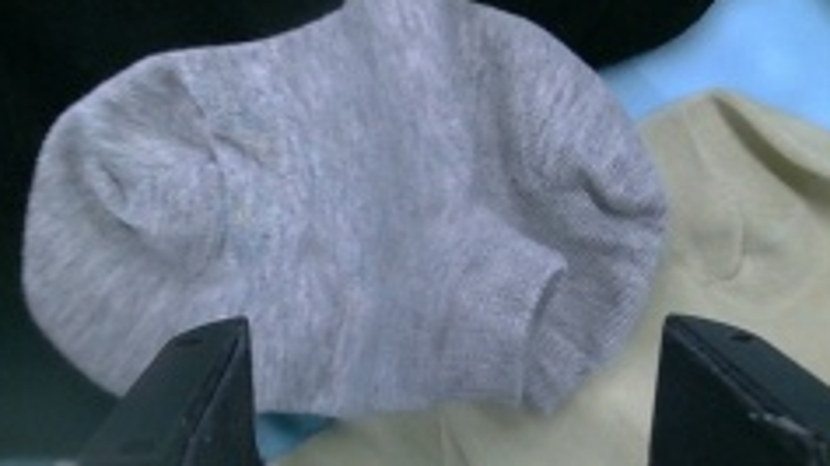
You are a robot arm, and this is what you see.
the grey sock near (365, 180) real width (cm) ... 7.9
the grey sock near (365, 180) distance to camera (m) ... 0.147
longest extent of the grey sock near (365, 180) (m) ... 0.122
